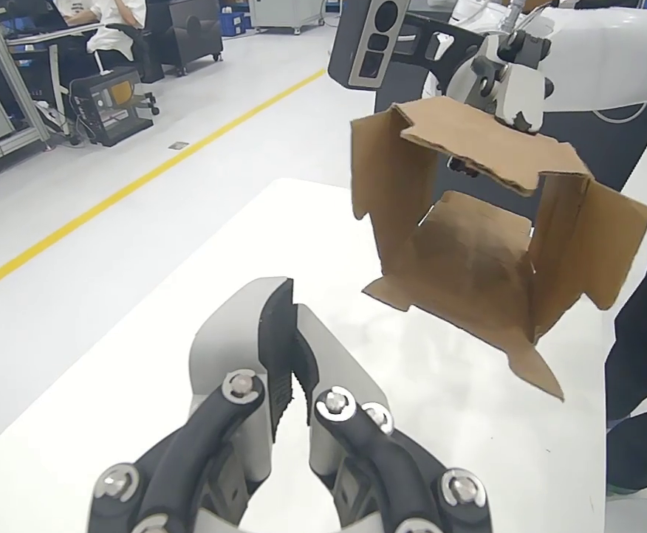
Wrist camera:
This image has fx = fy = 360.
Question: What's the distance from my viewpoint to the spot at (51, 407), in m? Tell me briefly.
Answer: From the viewpoint of this photo, the spot at (51, 407) is 0.372 m away.

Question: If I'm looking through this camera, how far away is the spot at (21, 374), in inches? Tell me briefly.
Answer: In this image, the depth of the spot at (21, 374) is roughly 44.4 in.

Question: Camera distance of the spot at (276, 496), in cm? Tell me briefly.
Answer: Seen from the camera, the spot at (276, 496) lies at a depth of 31.1 cm.

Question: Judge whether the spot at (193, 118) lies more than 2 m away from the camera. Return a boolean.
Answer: True

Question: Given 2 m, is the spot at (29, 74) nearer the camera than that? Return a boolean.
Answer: False

